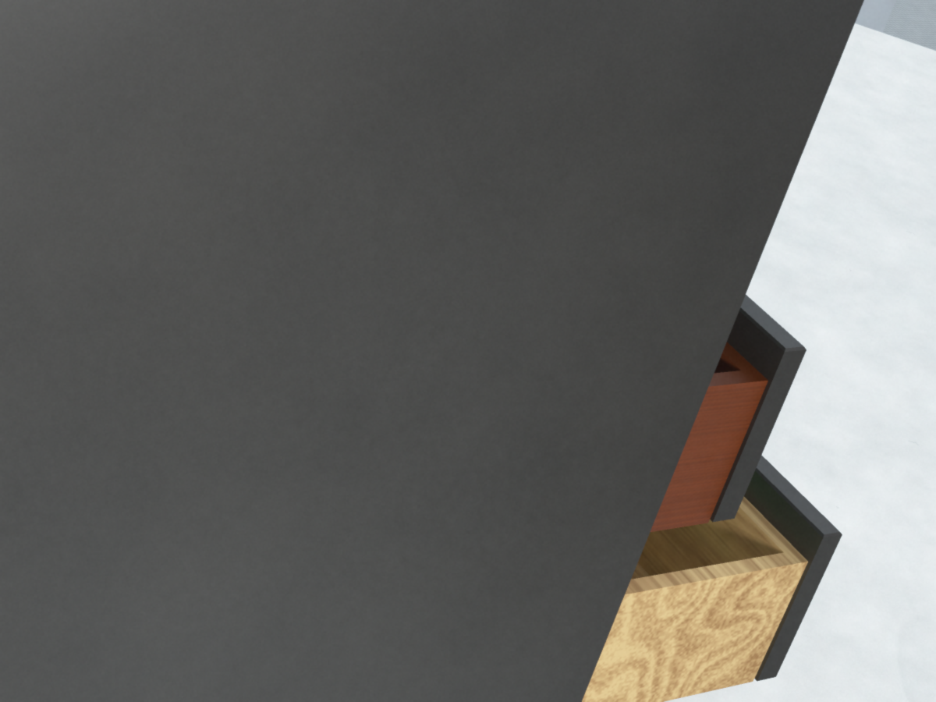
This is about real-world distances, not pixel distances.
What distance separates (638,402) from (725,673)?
0.233 metres

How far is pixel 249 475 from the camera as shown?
0.596 meters

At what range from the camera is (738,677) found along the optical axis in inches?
34.29

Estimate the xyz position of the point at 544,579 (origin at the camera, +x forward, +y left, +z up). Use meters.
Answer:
(0.708, -0.029, -0.085)

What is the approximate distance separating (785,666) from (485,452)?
51.0cm

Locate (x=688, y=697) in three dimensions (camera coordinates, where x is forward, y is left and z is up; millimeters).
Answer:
(1053, -122, -192)

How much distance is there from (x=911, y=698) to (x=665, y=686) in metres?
0.322

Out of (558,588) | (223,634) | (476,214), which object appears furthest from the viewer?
(558,588)

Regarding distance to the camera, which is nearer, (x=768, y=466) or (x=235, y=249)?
(x=235, y=249)

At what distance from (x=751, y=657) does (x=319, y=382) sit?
353mm

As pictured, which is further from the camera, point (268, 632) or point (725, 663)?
point (725, 663)

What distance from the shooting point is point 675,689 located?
84.9 cm

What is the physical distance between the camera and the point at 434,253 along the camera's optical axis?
0.583 meters

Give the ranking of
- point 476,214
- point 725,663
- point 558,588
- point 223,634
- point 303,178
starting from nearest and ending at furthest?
point 303,178 → point 476,214 → point 223,634 → point 558,588 → point 725,663

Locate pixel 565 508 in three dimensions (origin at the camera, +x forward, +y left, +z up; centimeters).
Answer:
(69.0, -3.5, -5.7)

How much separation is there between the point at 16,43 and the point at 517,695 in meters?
0.369

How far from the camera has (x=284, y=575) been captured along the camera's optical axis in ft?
2.073

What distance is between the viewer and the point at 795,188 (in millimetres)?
1721

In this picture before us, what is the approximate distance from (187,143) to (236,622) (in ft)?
0.622

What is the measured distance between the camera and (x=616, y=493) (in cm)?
70.1

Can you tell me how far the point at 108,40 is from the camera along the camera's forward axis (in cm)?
48.1

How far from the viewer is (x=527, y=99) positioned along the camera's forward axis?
0.566 metres
